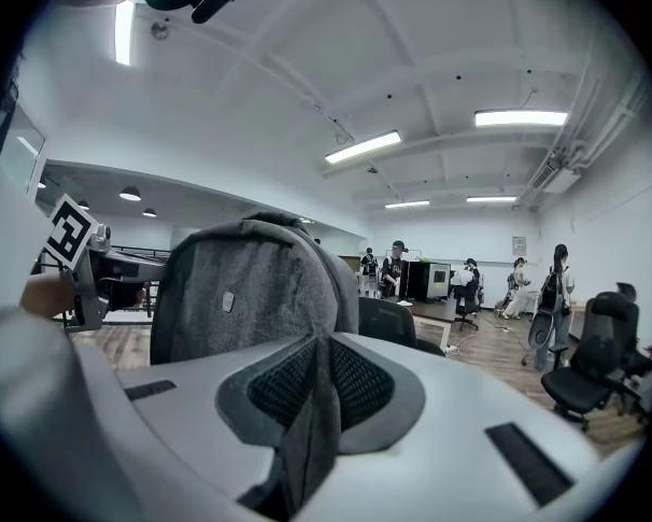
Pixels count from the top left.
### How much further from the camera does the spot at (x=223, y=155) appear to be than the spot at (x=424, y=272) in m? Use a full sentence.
The depth of the spot at (x=223, y=155) exceeds that of the spot at (x=424, y=272) by 0.54 m.

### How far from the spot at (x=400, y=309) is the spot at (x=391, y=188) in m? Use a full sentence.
The actual distance between the spot at (x=391, y=188) and the spot at (x=400, y=309) is close to 4.92 m.

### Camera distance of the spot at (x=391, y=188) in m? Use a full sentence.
Seen from the camera, the spot at (x=391, y=188) lies at a depth of 4.43 m.

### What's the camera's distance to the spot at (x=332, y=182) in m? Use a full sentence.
The z-distance from the camera to the spot at (x=332, y=182) is 4.66 m.

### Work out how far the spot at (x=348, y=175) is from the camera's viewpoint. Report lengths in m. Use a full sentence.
The camera sees the spot at (x=348, y=175) at a depth of 4.20 m.

